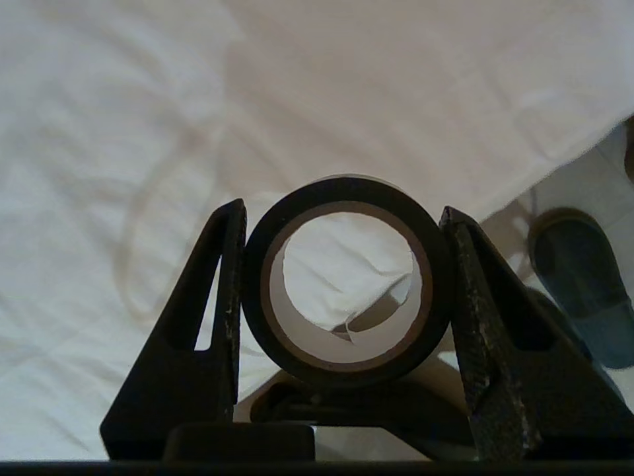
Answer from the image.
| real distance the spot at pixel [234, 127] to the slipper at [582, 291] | 60 centimetres |
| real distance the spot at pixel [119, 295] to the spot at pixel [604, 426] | 21 centimetres |
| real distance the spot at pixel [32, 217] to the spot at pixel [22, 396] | 11 centimetres |
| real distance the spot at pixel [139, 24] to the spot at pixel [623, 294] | 69 centimetres |
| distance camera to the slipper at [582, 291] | 60 centimetres |
